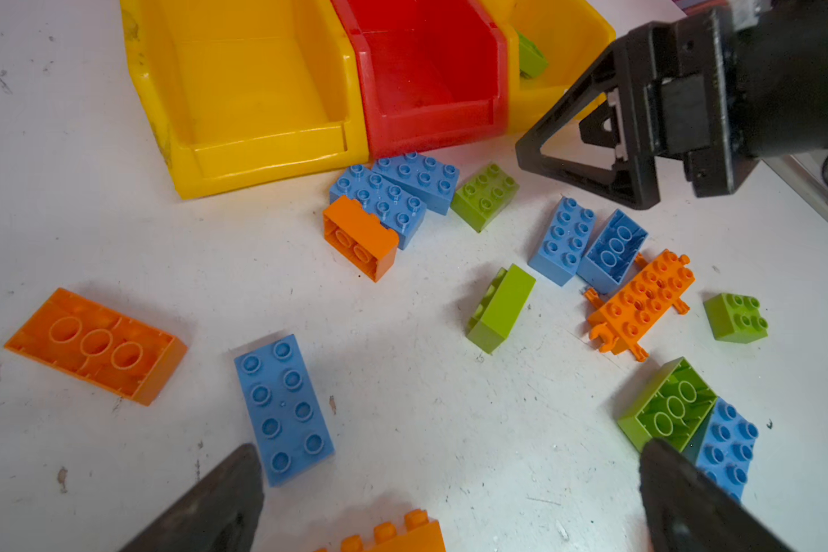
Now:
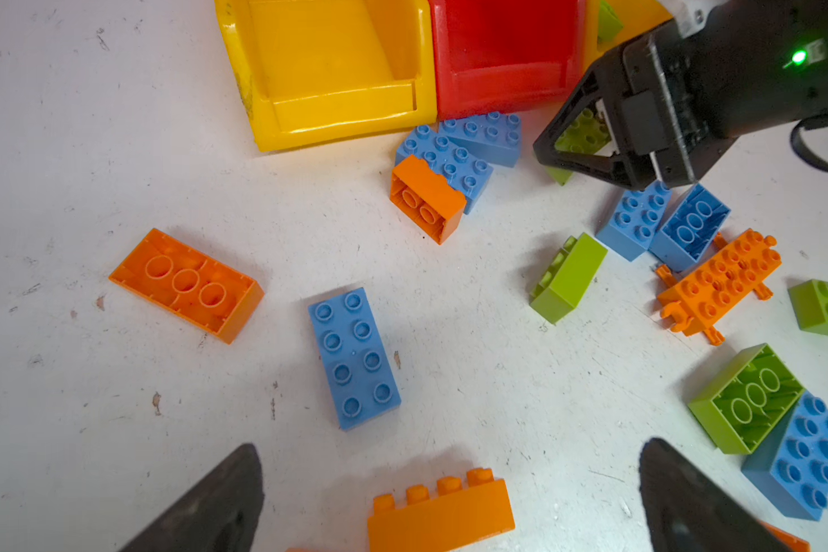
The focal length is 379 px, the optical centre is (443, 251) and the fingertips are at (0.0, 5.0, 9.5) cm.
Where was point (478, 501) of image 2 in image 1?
[414, 546]
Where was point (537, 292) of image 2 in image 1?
[472, 324]
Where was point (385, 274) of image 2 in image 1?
[319, 317]
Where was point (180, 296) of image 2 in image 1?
[89, 359]
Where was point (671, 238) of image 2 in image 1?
[596, 263]
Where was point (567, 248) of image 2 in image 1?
[498, 280]
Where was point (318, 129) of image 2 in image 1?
[246, 173]
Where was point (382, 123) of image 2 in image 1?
[313, 164]
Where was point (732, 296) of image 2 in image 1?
[651, 314]
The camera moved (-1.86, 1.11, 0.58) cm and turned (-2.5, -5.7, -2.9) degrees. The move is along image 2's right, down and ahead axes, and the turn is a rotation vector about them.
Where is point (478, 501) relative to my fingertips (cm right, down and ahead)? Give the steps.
In image 1: (414, 546)
Lens distortion: small
Without the rotation = (414, 546) rotated by (2.5, 5.7, 2.9) degrees = (438, 518)
Parallax in x = 438 − 478 = -40 px
Pixels from centre = 438 − 443 = -5 px
Depth = (focal length × move right − pixels from centre × move ahead) / parallax = (379 × (-1.86) − (-5) × 0.58) / (-40) = (-704.94 − (-2.9)) / (-40) = -702.04 / (-40) = 17.6 cm
Right of the camera ≈ 1.6 cm
Down from the camera ≈ 10.9 cm
Offset = (right, down, depth) − fingertips = (1.6, 10.9, 17.6) − (0.0, 5.0, 9.5) = (1.6, 5.9, 8.1) cm
Is that point where the fingertips would close? no
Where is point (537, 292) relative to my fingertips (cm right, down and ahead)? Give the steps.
In image 1: (472, 324)
Lens distortion: small
Without the rotation = (472, 324) rotated by (2.5, 5.7, 2.9) degrees = (507, 310)
Parallax in x = 507 − 537 = -30 px
Pixels from centre = 507 − 443 = 64 px
Depth = (focal length × move right − pixels from centre × move ahead) / parallax = (379 × (-1.86) − 64 × 0.58) / (-30) = (-704.94 − 37.12) / (-30) = -742.06 / (-30) = 24.7 cm
Right of the camera ≈ 6.2 cm
Down from the camera ≈ 2.5 cm
Offset = (right, down, depth) − fingertips = (6.2, 2.5, 24.7) − (0.0, 5.0, 9.5) = (6.2, -2.5, 15.2) cm
Is that point where the fingertips would close? no
